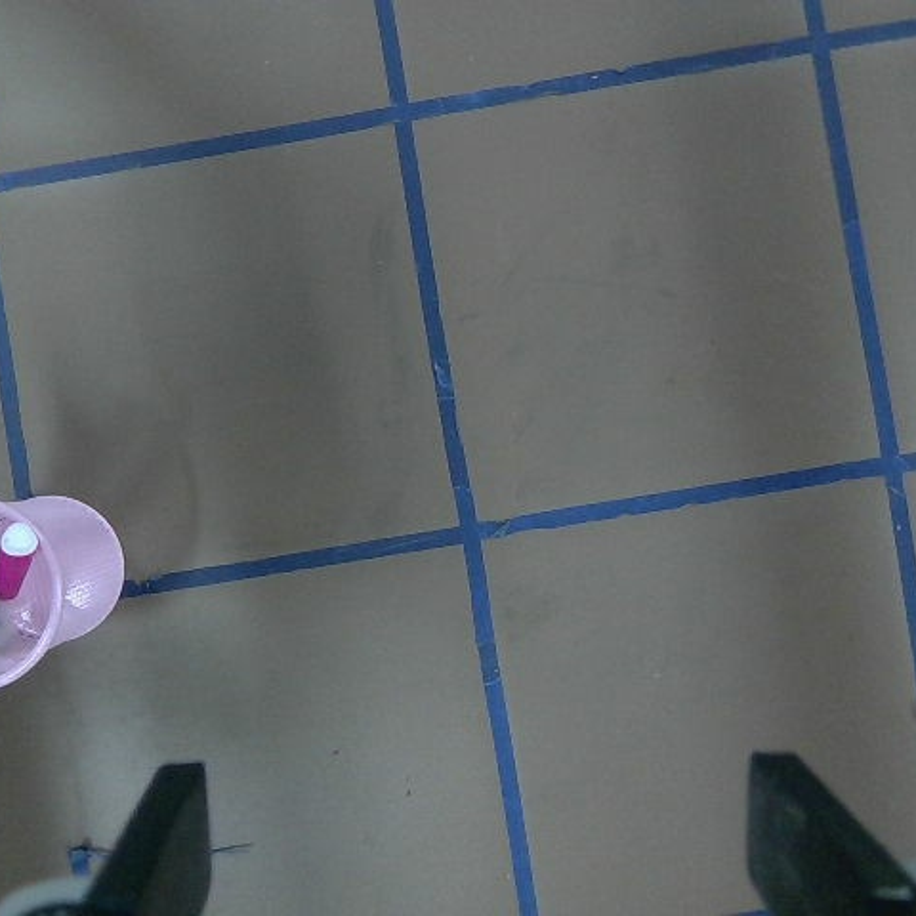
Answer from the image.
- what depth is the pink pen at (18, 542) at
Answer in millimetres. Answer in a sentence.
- It's 393 millimeters away.
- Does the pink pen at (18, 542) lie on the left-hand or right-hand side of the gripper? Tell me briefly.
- Confirmed: left.
